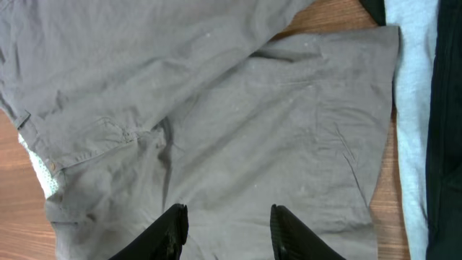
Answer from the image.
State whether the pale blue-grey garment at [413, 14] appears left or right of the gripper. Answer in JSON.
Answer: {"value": "right"}
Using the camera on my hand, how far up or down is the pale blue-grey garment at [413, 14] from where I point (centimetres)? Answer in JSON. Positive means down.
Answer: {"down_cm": -7.7}
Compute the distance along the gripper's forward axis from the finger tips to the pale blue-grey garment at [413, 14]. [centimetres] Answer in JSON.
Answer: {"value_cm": 12.5}
